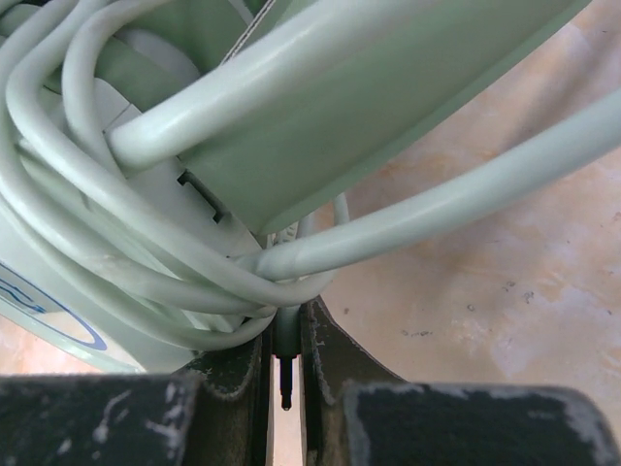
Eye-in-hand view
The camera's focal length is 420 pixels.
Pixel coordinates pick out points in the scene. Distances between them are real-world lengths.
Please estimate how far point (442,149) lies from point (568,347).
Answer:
0.085 m.
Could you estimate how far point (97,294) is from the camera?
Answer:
0.082 m.
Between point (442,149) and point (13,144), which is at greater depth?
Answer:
Point (442,149).
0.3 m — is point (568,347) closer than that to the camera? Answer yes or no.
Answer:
Yes.
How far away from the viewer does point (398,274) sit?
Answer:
0.169 m.
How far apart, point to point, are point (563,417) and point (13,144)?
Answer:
0.090 m.
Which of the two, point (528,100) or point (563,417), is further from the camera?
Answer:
Point (528,100).
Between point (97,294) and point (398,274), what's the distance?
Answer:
0.116 m.
